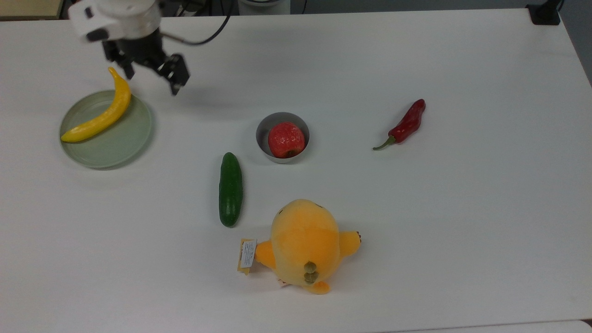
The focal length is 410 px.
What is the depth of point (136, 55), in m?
0.675
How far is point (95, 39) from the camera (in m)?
0.613
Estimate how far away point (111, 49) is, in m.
0.729
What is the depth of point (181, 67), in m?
0.729
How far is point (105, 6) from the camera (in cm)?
58.1
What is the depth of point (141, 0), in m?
0.585
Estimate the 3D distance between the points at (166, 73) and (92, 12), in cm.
16.3
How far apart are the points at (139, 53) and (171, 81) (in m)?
0.089
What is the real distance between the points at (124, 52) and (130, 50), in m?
0.016
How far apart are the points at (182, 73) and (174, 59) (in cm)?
4.8
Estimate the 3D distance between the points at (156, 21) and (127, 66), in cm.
17.3
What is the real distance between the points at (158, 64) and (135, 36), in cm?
9.4
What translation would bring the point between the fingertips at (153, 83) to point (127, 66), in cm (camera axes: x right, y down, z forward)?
-3.8, -2.5, -2.9
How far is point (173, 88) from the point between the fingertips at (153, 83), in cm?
5.5
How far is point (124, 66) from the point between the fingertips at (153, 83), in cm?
6.2
